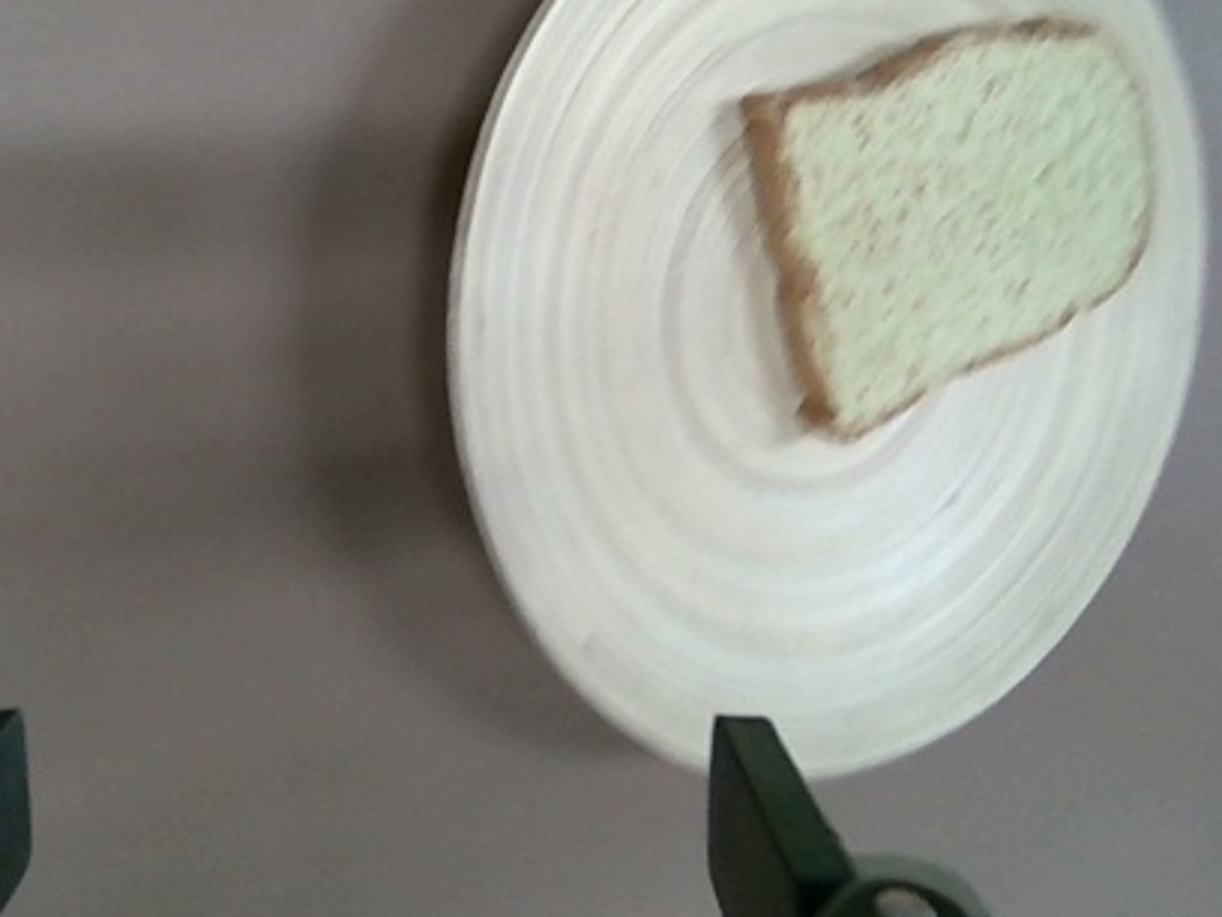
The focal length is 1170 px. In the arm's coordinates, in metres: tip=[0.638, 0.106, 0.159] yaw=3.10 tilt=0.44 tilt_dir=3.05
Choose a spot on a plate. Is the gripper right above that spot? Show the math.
Plate: pixel (708, 558)
Going straight down, the gripper lands at: (137, 516)
Gap right in the image ≈ 0.179 m
Gap up in the image ≈ -0.033 m
Image right, in the arm's axes = (cos(yaw), sin(yaw)) = (cos(3.10), sin(3.10)) = (-0.999, 0.042)
Image up, in the arm's axes = (-sin(yaw), cos(yaw)) = (-0.042, -0.999)
Move = gap right · image right + gap up · image up = 0.179 · (-0.999, 0.042) + (-0.033) · (-0.042, -0.999) = (-0.177, 0.040) m
Target = tip + move = (0.638, 0.106) + (-0.177, 0.040) = (0.461, 0.146) m
Distance to move = √((-0.177)² + 0.040²) = 0.181 m
Lined up (within 0.02 m)? 0.181 ≥ 0.02, so no
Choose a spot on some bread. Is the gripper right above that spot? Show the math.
Bread: pixel (953, 196)
Going straight down, the gripper lands at: (137, 516)
Gap right in the image ≈ 0.265 m
Gap up in the image ≈ 0.084 m
Image right, in the arm's axes = (cos(yaw), sin(yaw)) = (cos(3.10), sin(3.10)) = (-0.999, 0.042)
Image up, in the arm's axes = (-sin(yaw), cos(yaw)) = (-0.042, -0.999)
Move = gap right · image right + gap up · image up = 0.265 · (-0.999, 0.042) + 0.084 · (-0.042, -0.999) = (-0.268, -0.073) m
Target = tip + move = (0.638, 0.106) + (-0.268, -0.073) = (0.370, 0.033) m
Distance to move = √((-0.268)² + (-0.073)²) = 0.278 m
Lined up (within 0.02 m)? 0.278 ≥ 0.02, so no
